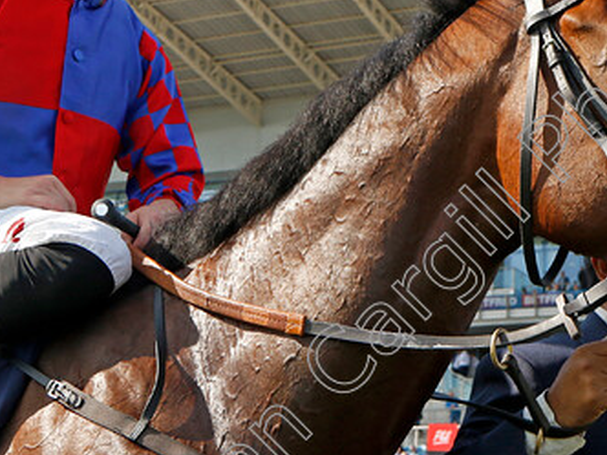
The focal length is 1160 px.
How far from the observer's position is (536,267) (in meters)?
1.78

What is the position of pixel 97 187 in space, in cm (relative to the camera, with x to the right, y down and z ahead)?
(-41, -8, 236)

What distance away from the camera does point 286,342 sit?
5.71ft

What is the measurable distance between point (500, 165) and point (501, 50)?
0.62ft

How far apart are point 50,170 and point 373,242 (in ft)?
2.54

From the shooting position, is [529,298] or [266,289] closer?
[266,289]

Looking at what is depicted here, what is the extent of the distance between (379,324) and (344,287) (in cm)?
8

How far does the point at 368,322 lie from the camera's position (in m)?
1.72

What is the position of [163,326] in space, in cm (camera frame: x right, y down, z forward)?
(-21, 15, 181)

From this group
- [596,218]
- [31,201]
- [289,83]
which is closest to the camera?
[596,218]

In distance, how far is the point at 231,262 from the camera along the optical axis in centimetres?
188

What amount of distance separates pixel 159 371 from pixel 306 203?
1.13 ft

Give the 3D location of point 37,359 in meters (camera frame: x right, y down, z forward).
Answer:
(-0.42, 0.21, 1.88)

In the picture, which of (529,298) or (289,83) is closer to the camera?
(529,298)

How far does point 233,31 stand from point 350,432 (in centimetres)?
2476

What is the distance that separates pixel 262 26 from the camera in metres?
25.0

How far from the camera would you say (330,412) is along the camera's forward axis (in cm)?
171

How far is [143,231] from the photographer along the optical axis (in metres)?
2.09

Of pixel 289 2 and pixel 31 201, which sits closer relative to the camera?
pixel 31 201

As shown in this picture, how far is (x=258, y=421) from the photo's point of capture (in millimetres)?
1715

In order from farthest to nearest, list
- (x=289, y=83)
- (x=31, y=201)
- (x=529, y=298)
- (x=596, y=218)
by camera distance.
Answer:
(x=289, y=83)
(x=529, y=298)
(x=31, y=201)
(x=596, y=218)

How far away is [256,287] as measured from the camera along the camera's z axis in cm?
182

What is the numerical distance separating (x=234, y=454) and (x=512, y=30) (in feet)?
2.55
